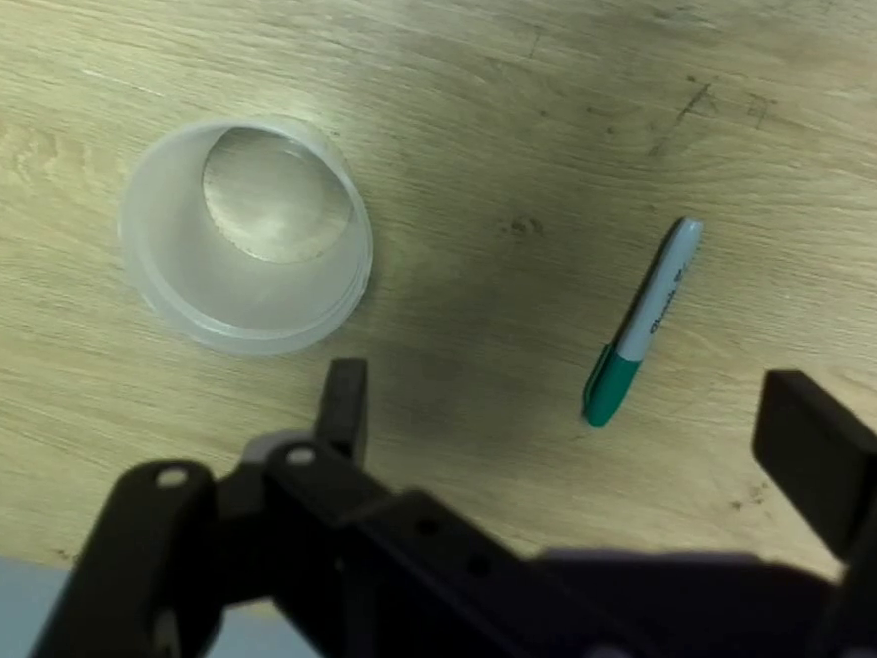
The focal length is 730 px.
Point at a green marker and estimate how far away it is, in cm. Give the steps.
Pixel: (644, 321)
Endpoints: (588, 424), (691, 218)
Size in pixels = √((691 − 588)² + (424 − 218)²) = 230 px
Actual size ≈ 13.8 cm
Depth = focal length × actual size / size in pixels = 730 × 13.8 / 230 = 43.8 cm
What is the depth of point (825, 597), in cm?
9.0
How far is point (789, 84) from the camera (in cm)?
37.2
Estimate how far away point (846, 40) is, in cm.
36.2
